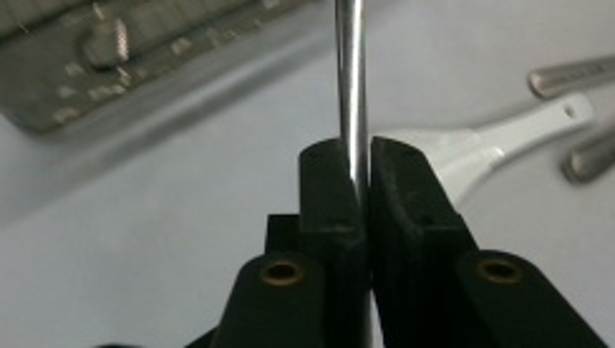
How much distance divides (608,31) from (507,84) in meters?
0.07

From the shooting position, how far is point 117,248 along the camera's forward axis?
0.699ft

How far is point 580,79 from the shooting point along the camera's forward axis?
0.26 metres

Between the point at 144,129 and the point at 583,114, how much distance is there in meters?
0.20

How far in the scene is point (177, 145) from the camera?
22.6 centimetres

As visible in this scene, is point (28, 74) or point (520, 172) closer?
point (28, 74)

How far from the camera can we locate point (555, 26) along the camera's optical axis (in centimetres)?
26.9

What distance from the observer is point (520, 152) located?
24.7 centimetres

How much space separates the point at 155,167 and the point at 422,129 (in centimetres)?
11.6

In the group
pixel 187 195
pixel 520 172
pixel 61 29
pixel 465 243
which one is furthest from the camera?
pixel 520 172

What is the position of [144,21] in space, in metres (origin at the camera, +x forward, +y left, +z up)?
(0.229, 0.069, 0.065)

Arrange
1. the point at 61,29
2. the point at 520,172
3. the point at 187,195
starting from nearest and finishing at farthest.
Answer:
the point at 61,29
the point at 187,195
the point at 520,172

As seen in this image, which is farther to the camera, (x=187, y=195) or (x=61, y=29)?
(x=187, y=195)

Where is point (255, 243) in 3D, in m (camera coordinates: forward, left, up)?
(0.221, 0.021, -0.027)

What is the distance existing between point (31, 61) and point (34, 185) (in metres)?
0.07

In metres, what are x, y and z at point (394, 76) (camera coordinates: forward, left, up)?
(0.248, -0.040, 0.045)

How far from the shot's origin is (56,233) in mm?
211

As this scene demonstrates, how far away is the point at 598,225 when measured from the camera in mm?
247

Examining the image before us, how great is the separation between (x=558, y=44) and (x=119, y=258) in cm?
22.6

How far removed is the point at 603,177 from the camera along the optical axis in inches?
9.97

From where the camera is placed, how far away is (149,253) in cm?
21.5

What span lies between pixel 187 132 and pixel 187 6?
0.182ft

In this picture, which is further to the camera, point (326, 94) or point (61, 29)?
point (326, 94)
